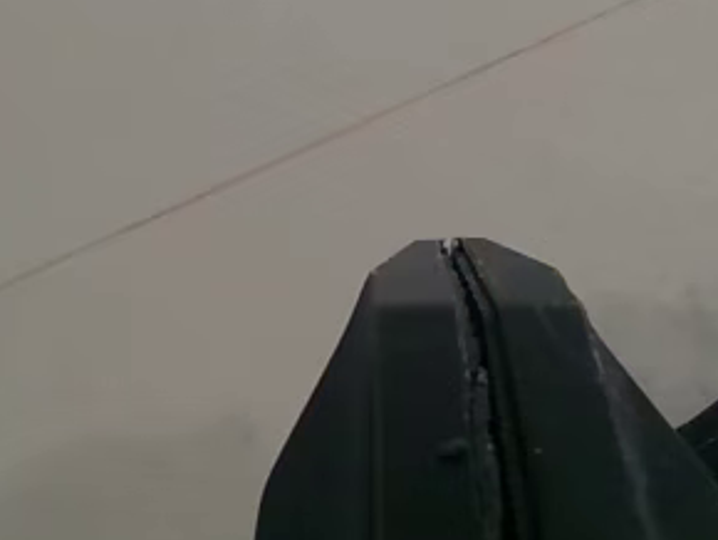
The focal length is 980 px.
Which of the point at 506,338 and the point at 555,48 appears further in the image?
the point at 555,48

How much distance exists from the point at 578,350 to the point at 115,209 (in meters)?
0.304

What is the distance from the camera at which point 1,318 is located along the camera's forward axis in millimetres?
315

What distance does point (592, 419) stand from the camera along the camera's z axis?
2.71 inches

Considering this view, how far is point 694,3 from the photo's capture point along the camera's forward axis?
0.506 meters

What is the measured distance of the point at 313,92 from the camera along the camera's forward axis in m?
0.429

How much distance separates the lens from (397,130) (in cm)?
40.2

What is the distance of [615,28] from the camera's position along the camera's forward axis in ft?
1.576

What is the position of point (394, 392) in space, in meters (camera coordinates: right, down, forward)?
(0.003, 0.008, 0.069)

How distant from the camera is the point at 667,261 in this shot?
13.16 inches

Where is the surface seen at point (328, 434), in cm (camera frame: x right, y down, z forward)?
(-0.2, 1.1, 7.0)

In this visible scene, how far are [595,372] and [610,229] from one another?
0.286 meters

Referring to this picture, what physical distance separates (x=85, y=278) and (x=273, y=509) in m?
0.276

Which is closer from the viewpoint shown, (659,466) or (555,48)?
(659,466)

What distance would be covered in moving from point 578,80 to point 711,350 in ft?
0.577

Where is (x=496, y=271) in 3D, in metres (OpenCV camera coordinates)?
(0.012, 0.000, 0.086)

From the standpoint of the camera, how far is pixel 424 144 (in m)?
0.393

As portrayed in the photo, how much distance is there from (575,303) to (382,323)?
0.016 m

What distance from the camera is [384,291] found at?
8.4cm
